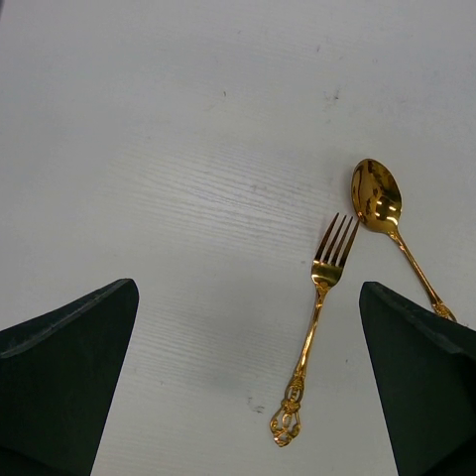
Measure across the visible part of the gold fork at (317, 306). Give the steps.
Physical size ≈ 20.2 cm
Edges: (278, 446), (343, 217)
Apparent size = √((343 − 278)² + (446 − 217)²) = 238 px
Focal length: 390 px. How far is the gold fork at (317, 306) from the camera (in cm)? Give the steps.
Depth = focal length × physical size / apparent size = 390 × 20.2 / 238 = 33.1 cm
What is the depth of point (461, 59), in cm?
33.9
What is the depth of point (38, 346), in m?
0.085
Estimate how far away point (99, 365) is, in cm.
11.6
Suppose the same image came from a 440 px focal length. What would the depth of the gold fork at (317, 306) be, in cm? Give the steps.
Depth = focal length × physical size / apparent size = 440 × 20.2 / 238 = 37.3 cm
